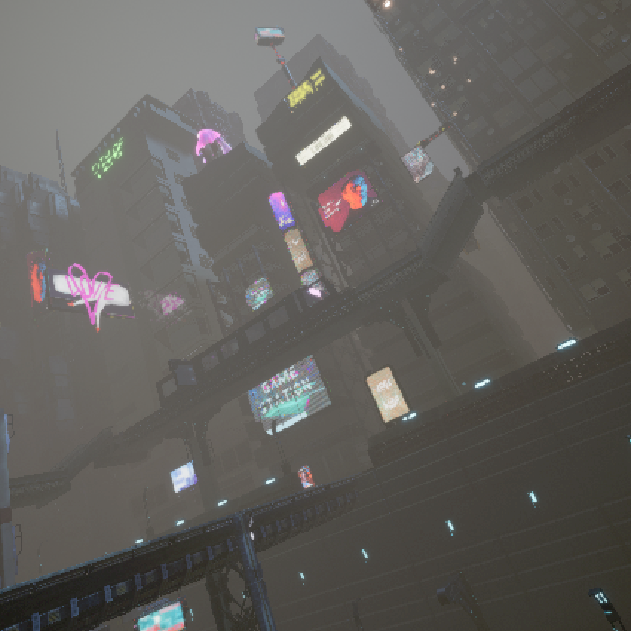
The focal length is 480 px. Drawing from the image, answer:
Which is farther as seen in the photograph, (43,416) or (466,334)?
(43,416)

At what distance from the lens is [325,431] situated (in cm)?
4995

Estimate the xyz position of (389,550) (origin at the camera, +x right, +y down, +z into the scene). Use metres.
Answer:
(4.83, 15.46, 34.57)

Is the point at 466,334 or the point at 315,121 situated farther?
the point at 315,121

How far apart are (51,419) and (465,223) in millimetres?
71842

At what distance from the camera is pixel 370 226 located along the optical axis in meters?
51.2

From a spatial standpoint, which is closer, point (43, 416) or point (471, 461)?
point (471, 461)

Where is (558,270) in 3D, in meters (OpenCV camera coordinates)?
(19.31, -3.86, 39.10)

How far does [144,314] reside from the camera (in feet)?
242

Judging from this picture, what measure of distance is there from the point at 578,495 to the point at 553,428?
11.9 feet

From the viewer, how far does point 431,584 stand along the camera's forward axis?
108 feet

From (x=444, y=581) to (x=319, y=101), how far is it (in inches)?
1907

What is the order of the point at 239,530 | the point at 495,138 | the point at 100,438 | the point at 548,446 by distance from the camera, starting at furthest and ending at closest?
the point at 100,438, the point at 495,138, the point at 548,446, the point at 239,530

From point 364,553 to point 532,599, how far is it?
10.4 m

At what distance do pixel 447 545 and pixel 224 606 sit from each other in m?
14.7

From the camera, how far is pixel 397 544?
3437cm

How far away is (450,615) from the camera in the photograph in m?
32.0

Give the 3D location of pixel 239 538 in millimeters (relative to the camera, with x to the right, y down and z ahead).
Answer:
(-3864, 10810, 24868)

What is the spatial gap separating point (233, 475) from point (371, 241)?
33613 millimetres

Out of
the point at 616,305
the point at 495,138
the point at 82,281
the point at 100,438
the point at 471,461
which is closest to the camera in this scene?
the point at 471,461

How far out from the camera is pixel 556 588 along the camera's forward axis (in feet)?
96.2

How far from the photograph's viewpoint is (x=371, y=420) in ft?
177

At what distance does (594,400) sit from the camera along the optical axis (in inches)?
1141
